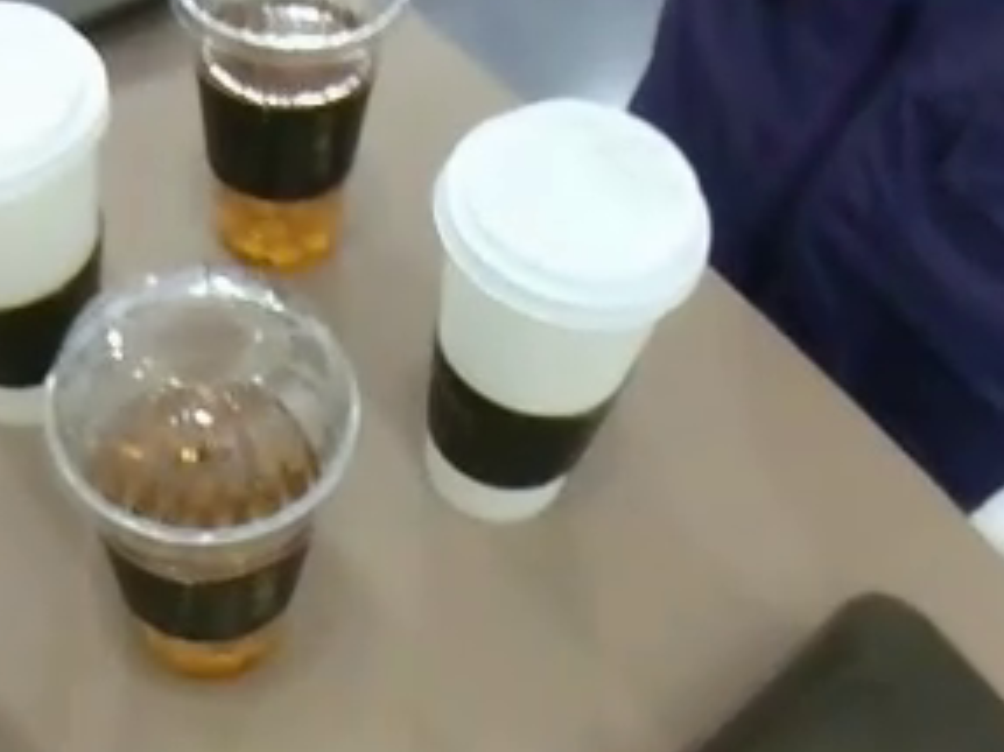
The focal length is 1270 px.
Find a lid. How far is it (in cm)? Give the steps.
Pixel: (568, 208)
Endpoints: (435, 213), (704, 213)
Apparent span = 704 − 435 = 269 px
True span ≈ 8.7 cm
Depth = focal length × true span / apparent span = 1270 × 8.7 / 269 = 41.1 cm
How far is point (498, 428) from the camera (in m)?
0.460
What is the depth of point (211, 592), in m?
0.389
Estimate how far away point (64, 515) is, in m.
0.506
